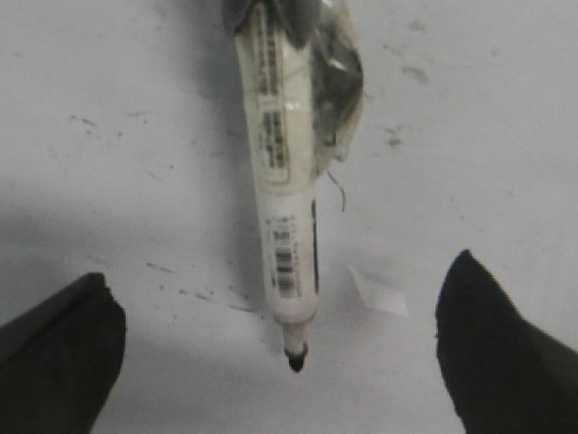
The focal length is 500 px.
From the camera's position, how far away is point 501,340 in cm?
8.6

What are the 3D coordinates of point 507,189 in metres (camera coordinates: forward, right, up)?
(0.139, 0.060, 0.008)

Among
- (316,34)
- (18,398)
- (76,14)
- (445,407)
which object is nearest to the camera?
(18,398)

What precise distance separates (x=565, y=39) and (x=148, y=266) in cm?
13.3

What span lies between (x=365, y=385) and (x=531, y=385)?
10.9 centimetres

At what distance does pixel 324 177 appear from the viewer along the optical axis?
14.3cm

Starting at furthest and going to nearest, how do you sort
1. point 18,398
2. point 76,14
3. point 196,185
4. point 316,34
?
1. point 196,185
2. point 76,14
3. point 316,34
4. point 18,398

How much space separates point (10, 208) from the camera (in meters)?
0.158

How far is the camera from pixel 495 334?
8.8 cm

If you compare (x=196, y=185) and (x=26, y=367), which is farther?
(x=196, y=185)

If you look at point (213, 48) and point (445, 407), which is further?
point (445, 407)

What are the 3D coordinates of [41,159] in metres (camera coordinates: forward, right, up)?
(0.149, -0.074, 0.017)

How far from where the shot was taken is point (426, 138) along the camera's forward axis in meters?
0.134

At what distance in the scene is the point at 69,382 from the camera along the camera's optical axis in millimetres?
90

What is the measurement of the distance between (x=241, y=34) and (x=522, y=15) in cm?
6.7

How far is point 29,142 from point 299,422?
0.443 ft

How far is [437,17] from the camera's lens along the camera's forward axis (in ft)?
0.394

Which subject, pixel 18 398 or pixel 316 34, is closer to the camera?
pixel 18 398

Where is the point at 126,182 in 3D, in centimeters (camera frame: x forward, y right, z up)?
(14.9, -4.9, 1.0)

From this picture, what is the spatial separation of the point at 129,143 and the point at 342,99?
64 mm

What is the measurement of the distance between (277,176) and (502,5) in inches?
2.61

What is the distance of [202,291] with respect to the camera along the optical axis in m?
0.167

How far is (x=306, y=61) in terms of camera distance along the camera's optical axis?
106 millimetres
